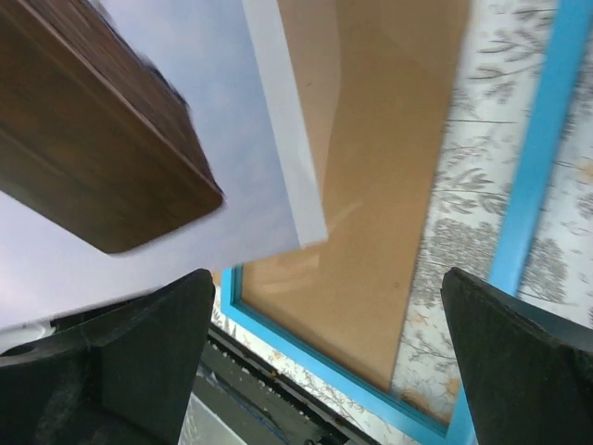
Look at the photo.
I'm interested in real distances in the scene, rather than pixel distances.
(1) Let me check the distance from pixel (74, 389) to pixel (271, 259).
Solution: 15.9 in
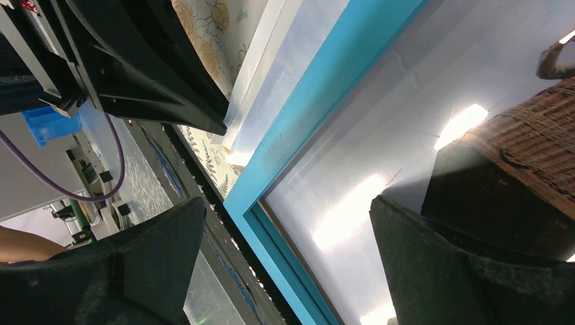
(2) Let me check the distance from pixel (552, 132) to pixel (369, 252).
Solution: 4.1 in
